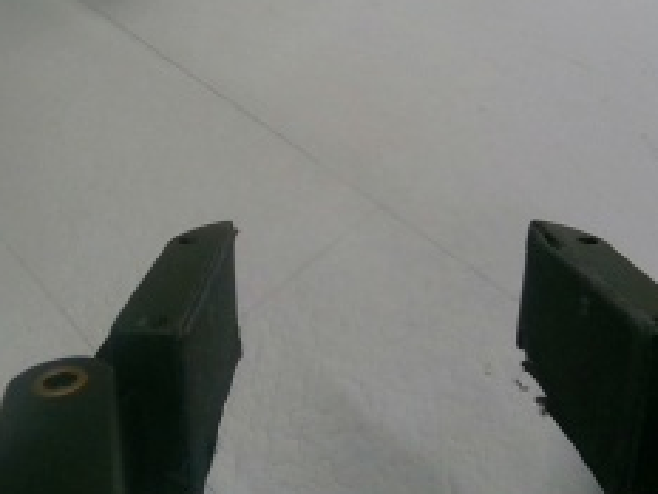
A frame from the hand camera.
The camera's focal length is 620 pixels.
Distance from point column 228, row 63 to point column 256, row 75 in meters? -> about 0.015m
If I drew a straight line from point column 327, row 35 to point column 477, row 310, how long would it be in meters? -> about 0.141m
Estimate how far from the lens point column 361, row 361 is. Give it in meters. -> about 0.161m
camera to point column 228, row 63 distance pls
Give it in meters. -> about 0.244m
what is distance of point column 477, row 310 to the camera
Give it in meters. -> about 0.170m
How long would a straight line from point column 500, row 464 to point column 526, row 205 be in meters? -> about 0.083m
